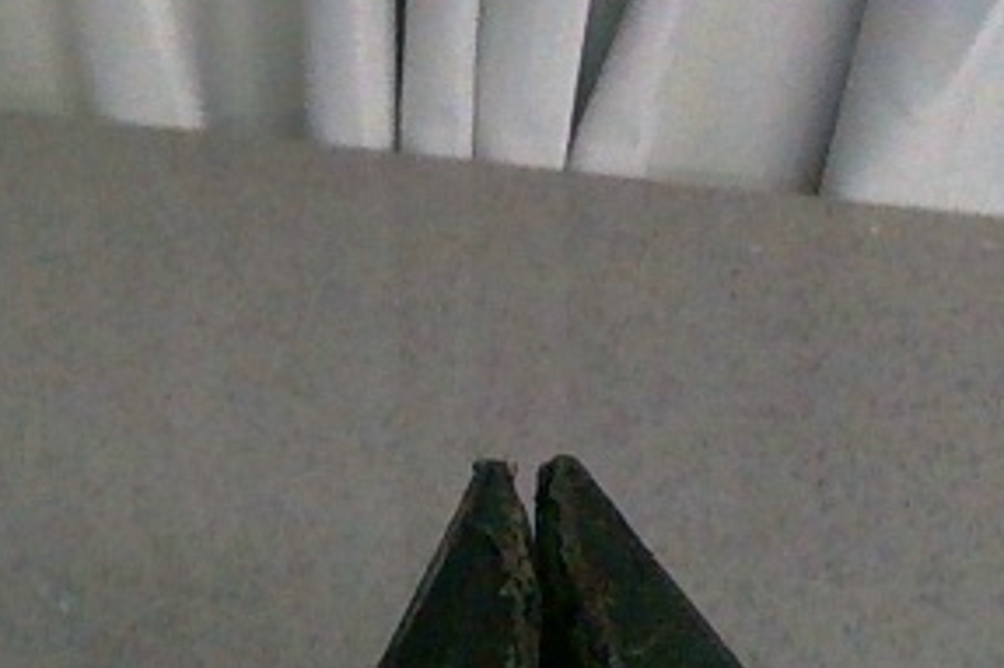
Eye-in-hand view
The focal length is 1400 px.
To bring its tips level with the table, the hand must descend 23.9cm.
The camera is 31.3cm above the table.
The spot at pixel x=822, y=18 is 7.0cm above the table.
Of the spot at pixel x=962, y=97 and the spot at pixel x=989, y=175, the spot at pixel x=989, y=175 is lower.
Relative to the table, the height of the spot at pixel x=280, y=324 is 0.0cm.
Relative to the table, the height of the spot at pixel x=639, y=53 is 5.9cm.
